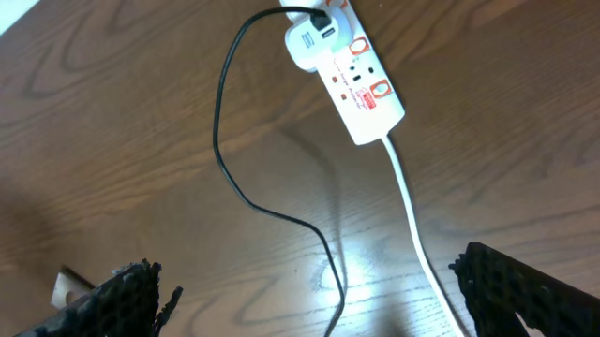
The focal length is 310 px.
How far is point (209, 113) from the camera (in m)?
0.421
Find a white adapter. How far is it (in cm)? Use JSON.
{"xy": [330, 48], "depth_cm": 31.8}
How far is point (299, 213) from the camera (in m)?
0.408
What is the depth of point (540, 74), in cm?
32.3
